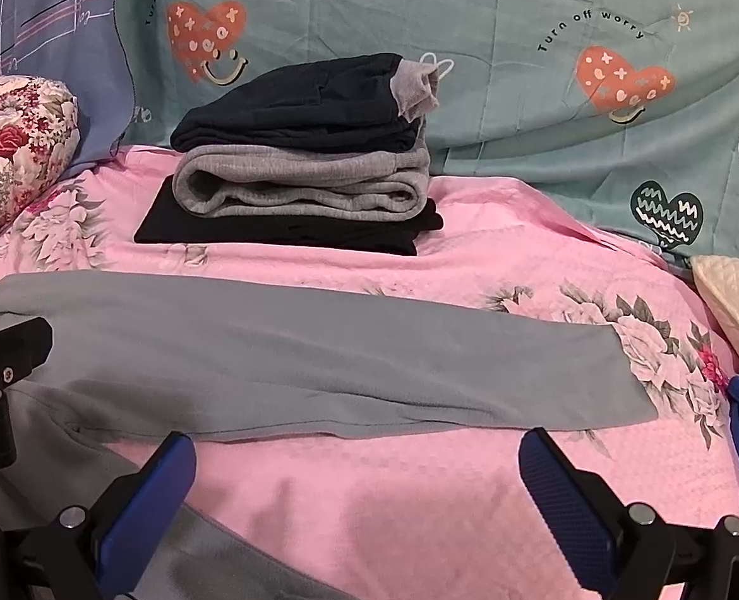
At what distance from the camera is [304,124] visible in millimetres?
307

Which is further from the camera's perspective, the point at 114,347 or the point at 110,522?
the point at 114,347

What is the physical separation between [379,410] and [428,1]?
0.477 metres

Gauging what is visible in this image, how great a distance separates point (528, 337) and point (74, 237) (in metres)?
0.450

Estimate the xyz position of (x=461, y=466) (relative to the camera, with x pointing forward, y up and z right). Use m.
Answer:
(0.200, -0.093, 0.052)

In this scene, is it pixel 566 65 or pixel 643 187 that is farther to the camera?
pixel 643 187

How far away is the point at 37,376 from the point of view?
0.194 meters

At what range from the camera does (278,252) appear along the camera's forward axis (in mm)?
326

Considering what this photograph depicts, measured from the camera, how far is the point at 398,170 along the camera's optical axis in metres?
0.346

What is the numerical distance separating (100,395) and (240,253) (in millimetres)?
173

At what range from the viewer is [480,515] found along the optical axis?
174 millimetres

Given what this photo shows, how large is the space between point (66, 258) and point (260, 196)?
22.0cm

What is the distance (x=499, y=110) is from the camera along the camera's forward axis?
435 millimetres

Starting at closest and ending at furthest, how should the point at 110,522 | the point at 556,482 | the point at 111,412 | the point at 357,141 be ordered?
1. the point at 110,522
2. the point at 556,482
3. the point at 111,412
4. the point at 357,141

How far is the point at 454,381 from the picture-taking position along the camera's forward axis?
252 millimetres

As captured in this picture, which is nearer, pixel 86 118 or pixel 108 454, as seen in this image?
pixel 108 454

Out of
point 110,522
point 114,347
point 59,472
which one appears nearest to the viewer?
point 110,522

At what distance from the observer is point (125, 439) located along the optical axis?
0.585 feet

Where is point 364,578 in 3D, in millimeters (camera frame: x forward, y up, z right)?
(141, -125, -1)

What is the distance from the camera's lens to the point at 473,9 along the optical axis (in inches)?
14.91

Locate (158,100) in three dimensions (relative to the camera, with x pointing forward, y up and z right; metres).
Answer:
(0.527, 0.346, -0.354)

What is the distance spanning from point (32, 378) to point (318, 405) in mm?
208

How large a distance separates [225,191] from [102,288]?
14.2cm
